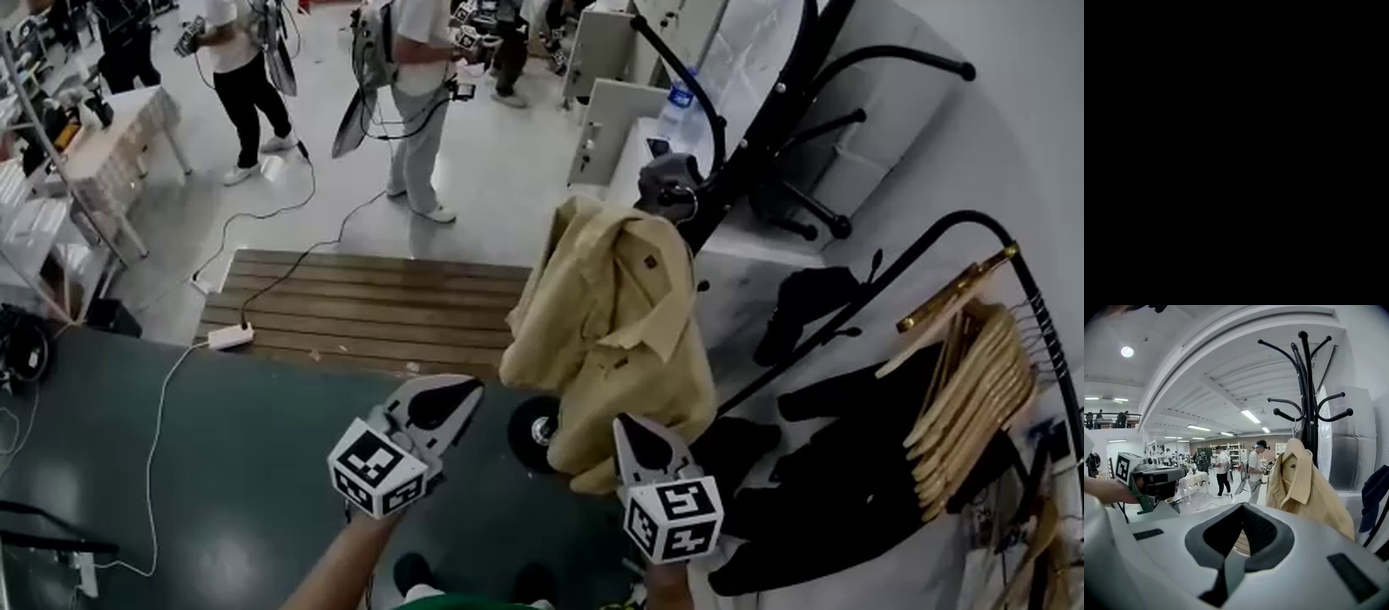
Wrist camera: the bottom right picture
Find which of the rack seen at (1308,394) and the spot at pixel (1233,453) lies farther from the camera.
the spot at pixel (1233,453)
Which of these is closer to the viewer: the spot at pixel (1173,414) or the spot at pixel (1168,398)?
the spot at pixel (1168,398)
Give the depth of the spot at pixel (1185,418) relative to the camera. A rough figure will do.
about 3.0 m
